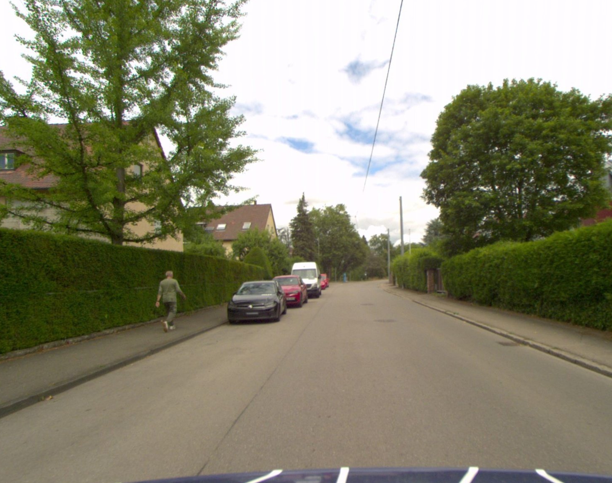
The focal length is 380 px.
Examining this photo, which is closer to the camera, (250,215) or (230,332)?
(230,332)

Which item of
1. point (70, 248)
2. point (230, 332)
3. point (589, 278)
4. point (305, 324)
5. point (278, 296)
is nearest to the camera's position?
point (589, 278)

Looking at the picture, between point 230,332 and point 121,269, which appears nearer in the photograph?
point 121,269

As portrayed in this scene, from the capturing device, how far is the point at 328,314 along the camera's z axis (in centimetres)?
1566

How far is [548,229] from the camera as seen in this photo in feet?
62.5

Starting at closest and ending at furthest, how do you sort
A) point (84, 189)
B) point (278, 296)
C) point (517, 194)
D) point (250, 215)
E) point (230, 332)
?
point (84, 189), point (230, 332), point (278, 296), point (517, 194), point (250, 215)

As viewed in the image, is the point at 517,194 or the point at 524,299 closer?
the point at 524,299

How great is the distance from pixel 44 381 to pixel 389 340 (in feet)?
22.7

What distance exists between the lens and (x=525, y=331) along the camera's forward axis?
381 inches

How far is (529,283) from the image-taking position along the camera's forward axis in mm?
10653

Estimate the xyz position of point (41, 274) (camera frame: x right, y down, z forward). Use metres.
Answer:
(-5.24, 0.71, 8.26)

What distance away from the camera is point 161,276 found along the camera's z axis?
517 inches

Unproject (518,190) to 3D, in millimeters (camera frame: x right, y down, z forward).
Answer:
(11899, -2812, 20339)

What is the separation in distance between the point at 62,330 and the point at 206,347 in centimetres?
303

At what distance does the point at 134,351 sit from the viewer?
8823mm

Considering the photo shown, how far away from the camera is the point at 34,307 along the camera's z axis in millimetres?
8161

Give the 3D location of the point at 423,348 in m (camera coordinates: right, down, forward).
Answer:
(2.70, 2.42, 8.19)

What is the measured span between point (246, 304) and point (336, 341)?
4345 mm

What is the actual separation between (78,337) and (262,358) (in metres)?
4.58

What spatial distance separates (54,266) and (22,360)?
76.4 inches

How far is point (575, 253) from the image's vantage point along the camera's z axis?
8.33 m

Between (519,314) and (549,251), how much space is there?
3.43 meters

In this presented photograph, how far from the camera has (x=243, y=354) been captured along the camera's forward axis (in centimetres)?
839
